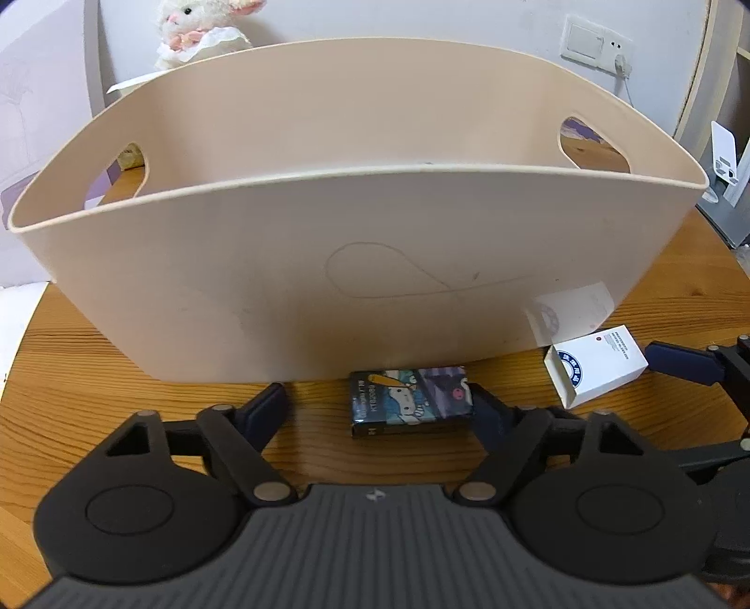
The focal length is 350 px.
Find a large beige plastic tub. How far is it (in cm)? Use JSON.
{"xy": [337, 208], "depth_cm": 7.1}
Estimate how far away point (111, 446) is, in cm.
6.6
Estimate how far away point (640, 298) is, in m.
0.203
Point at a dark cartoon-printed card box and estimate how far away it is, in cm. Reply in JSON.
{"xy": [389, 400], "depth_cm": 13.4}
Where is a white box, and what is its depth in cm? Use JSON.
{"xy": [587, 367], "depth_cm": 15.2}
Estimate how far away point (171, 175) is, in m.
0.212
